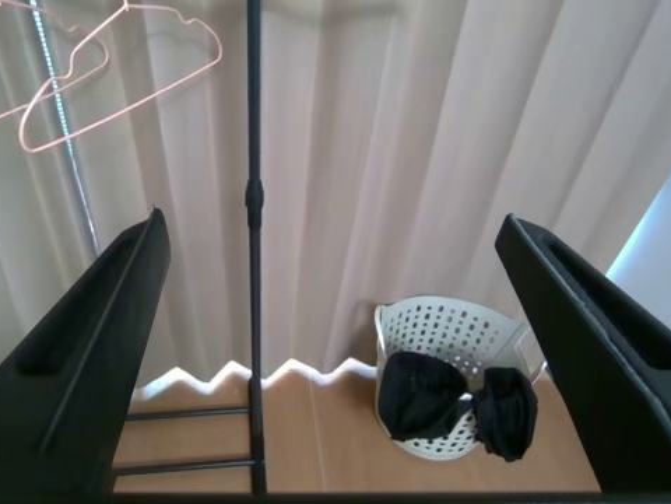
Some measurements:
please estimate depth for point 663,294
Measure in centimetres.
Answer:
120.5 centimetres
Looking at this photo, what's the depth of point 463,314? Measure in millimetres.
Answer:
1416 millimetres
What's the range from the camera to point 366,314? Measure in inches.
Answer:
55.2 inches
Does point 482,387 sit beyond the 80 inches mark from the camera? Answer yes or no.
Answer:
No
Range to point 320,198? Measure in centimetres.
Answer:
111.0 centimetres
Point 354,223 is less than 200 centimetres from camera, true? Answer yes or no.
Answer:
Yes
